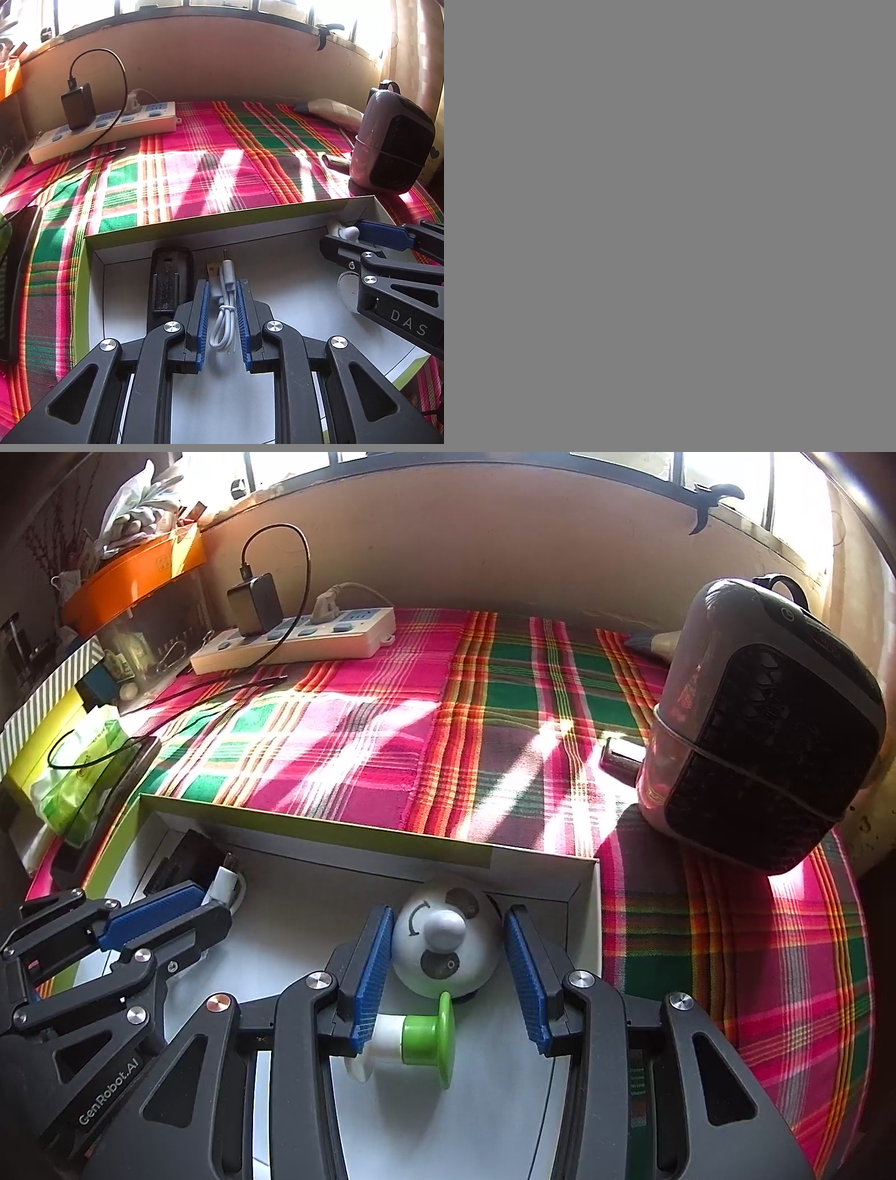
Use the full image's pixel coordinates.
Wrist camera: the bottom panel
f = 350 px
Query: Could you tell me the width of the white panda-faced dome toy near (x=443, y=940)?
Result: 0.039 metres
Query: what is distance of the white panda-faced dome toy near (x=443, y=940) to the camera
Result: 0.106 metres
